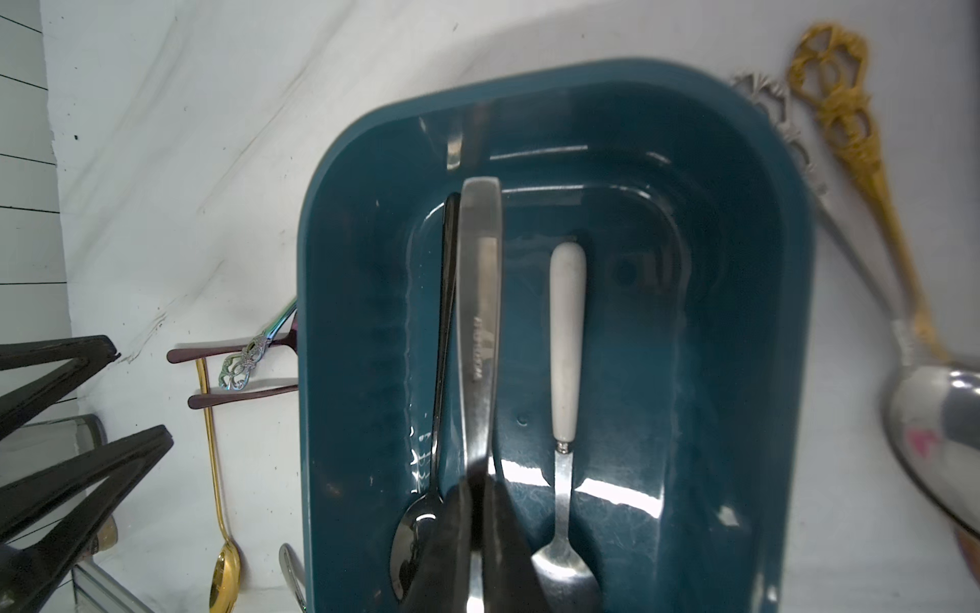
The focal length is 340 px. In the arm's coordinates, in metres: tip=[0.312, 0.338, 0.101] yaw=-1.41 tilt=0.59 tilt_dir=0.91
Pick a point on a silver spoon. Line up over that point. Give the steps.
Silver spoon: pixel (406, 567)
Spot straight below the gripper: (547, 410)
Error right in the picture ≈ 0.000 m
Error up in the picture ≈ 0.006 m (as if seen from straight overhead; perspective puts the point's pixel below the landing spot)
Picture right, in the arm's axes = (cos(yaw), sin(yaw)) = (cos(-1.41), sin(-1.41)) = (0.160, -0.987)
Picture up, in the arm's axes = (-sin(yaw), cos(yaw)) = (0.987, 0.160)
Move = error right * picture right + error up * picture up = 0.000 * (0.160, -0.987) + 0.006 * (0.987, 0.160) = (0.006, 0.001) m
Target = tip + move = (0.312, 0.338) + (0.006, 0.001) = (0.318, 0.339) m
Length of the move = sqrt(0.006^2 + 0.001^2) = 0.006 m
Already lined up (within 0.02 m)? 0.006 < 0.02, so yes
